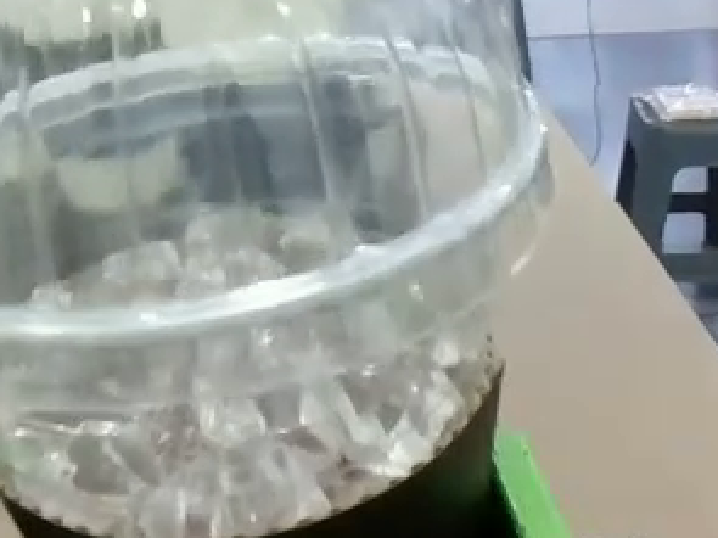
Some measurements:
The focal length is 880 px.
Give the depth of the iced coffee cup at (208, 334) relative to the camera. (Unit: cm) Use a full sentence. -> Looking through the camera, the iced coffee cup at (208, 334) is about 7.2 cm away.
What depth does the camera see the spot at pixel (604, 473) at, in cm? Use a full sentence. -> The depth of the spot at pixel (604, 473) is 25.5 cm.
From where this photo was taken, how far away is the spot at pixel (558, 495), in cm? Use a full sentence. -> From where the picture was taken, the spot at pixel (558, 495) is about 24.9 cm away.
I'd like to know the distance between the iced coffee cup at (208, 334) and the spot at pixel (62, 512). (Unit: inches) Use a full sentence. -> The straight-line distance between the iced coffee cup at (208, 334) and the spot at pixel (62, 512) is 1.2 in.
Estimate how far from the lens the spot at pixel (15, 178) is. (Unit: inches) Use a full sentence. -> The spot at pixel (15, 178) is at a depth of 3.1 in.
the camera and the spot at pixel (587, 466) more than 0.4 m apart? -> no
